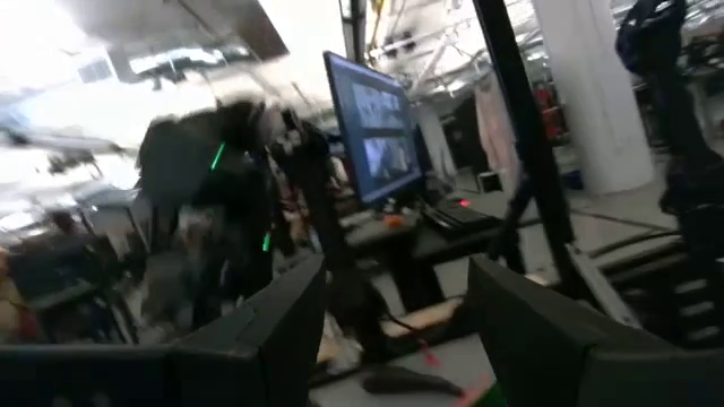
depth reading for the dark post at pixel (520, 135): 58 cm
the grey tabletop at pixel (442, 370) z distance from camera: 55 cm
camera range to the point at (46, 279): 325 cm
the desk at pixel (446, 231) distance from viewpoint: 103 cm
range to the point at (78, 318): 345 cm
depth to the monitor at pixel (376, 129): 114 cm
